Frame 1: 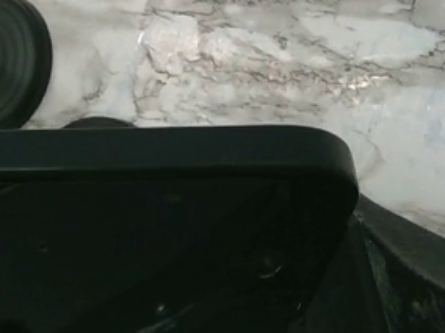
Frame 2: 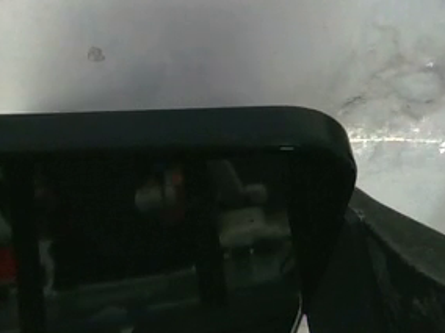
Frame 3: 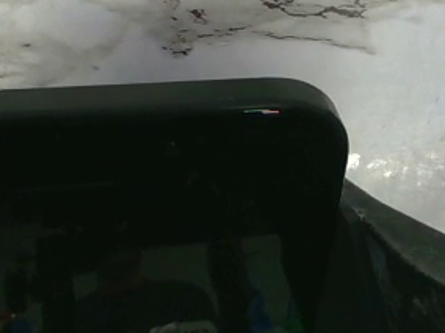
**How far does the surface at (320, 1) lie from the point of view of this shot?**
14 centimetres

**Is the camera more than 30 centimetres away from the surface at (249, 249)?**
No

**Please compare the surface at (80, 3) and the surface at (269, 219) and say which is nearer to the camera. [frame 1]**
The surface at (269, 219)

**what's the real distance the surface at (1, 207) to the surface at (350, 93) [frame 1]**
29 centimetres

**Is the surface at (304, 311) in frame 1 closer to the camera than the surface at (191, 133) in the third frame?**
No

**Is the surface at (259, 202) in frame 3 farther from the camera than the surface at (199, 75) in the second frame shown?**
No

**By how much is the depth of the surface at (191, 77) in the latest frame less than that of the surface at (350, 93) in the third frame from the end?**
21 centimetres

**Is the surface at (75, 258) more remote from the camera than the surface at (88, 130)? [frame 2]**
Yes

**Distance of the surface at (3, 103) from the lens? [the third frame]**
9 centimetres

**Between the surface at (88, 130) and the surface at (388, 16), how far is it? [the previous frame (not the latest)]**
10 centimetres

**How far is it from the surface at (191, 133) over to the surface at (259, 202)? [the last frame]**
2 centimetres

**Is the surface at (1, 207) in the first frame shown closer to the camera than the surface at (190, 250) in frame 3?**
Yes

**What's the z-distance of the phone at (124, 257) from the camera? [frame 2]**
11 centimetres

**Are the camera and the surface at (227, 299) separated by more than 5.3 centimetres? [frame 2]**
Yes

